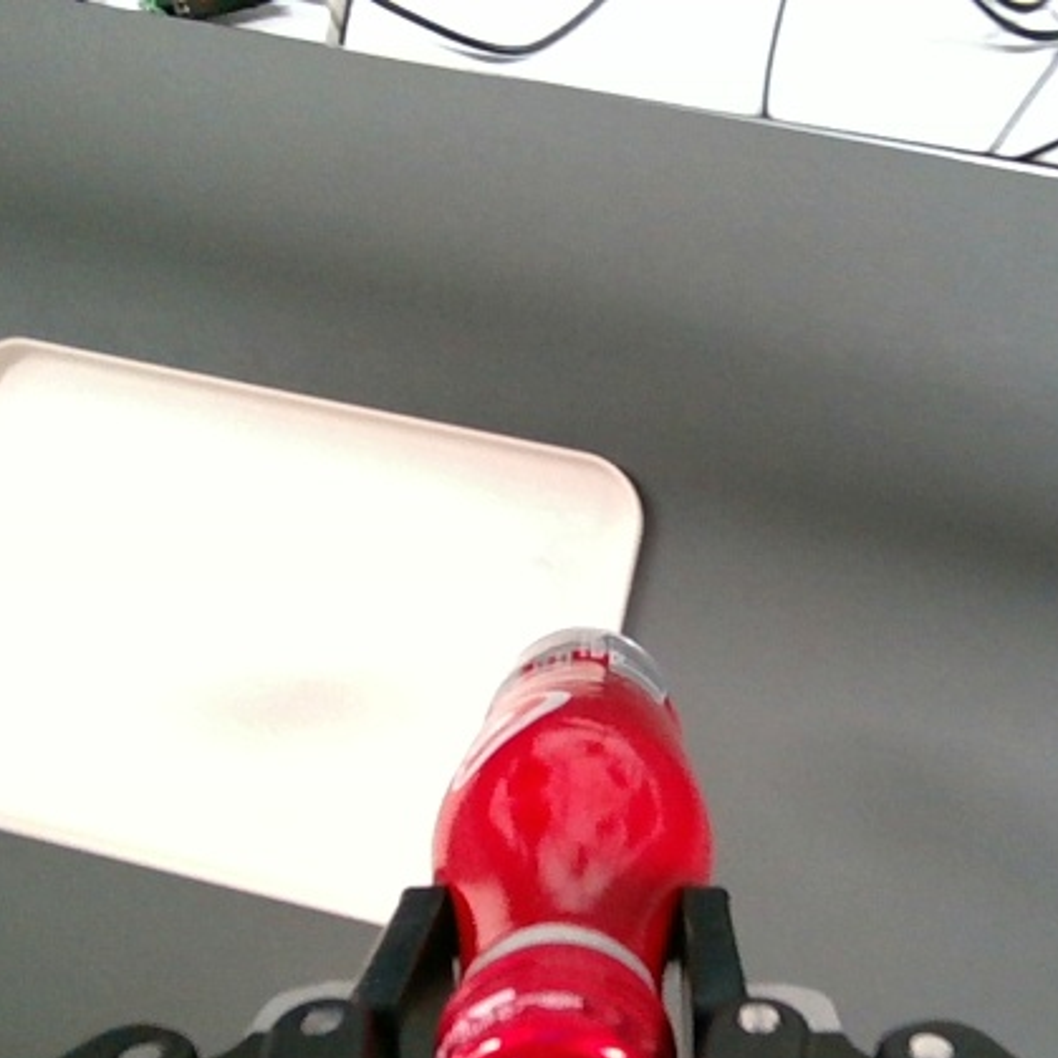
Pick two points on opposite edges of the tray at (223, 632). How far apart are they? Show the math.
Real span ≈ 26.4 cm
Edge pixels: (215, 882), (313, 400)
Span in pixels = √((313 − 215)² + (882 − 400)²) = 492 px
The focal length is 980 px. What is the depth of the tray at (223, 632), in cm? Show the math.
Distance = focal length × real span ÷ span in pixels = 980 × 26.4 ÷ 492 = 52.6 cm
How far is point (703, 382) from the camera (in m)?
0.495
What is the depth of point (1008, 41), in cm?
50.0
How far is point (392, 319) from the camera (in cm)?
50.5
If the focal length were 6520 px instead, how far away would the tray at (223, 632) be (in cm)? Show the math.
Distance = focal length × real span ÷ span in pixels = 6520 × 26.4 ÷ 492 = 349.9 cm
